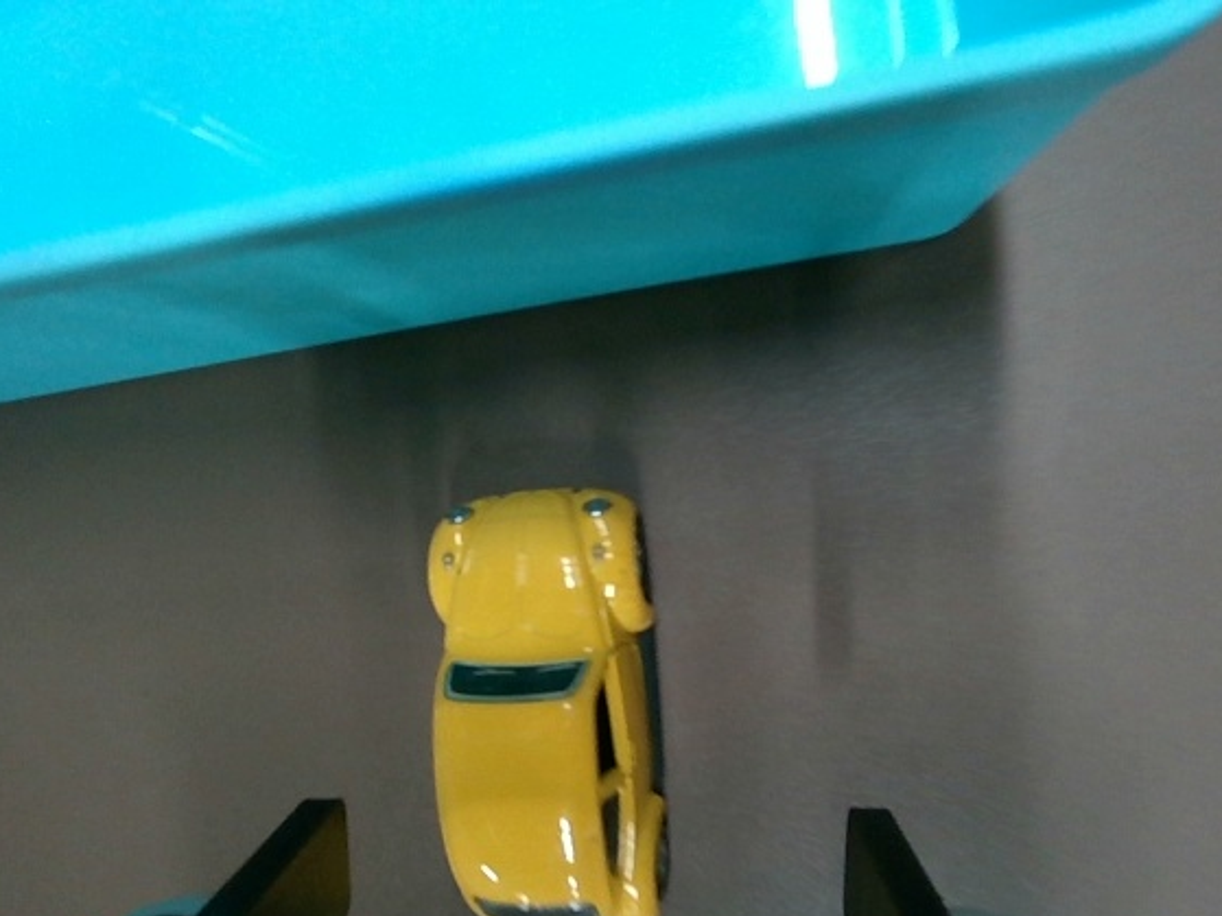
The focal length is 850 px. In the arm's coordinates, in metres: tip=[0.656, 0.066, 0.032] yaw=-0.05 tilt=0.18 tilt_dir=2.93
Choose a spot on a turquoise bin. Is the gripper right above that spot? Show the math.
Turquoise bin: pixel (191, 184)
Spot straight below the gripper: (609, 835)
Offset right in the image ≈ -0.110 m
Offset up in the image ≈ 0.148 m
Image right, in the arm's axes = (cos(yaw), sin(yaw)) = (cos(-0.05), sin(-0.05)) = (0.999, -0.050)
Image up, in the arm's axes = (-sin(yaw), cos(yaw)) = (0.050, 0.999)
Move = offset right * image right + offset up * image up = -0.110 * (0.999, -0.050) + 0.148 * (0.050, 0.999) = (-0.102, 0.153) m
New position = tip + move = (0.656, 0.066) + (-0.102, 0.153) = (0.554, 0.219) m
Length of the move = sqrt((-0.102)^2 + 0.153^2) = 0.184 m
Lined up (within 0.02 m)? 0.184 >= 0.02, so no
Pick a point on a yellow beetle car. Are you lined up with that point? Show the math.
Yellow beetle car: pixel (545, 711)
Spot straight below the gripper: (609, 835)
Offset right in the image ≈ -0.011 m
Offset up in the image ≈ 0.026 m
Image right, in the arm's axes = (cos(yaw), sin(yaw)) = (cos(-0.05), sin(-0.05)) = (0.999, -0.050)
Image up, in the arm's axes = (-sin(yaw), cos(yaw)) = (0.050, 0.999)
Move = offset right * image right + offset up * image up = -0.011 * (0.999, -0.050) + 0.026 * (0.050, 0.999) = (-0.010, 0.027) m
New position = tip + move = (0.656, 0.066) + (-0.010, 0.027) = (0.646, 0.093) m
Length of the move = sqrt((-0.010)^2 + 0.027^2) = 0.029 m
Lined up (within 0.02 m)? 0.029 >= 0.02, so no
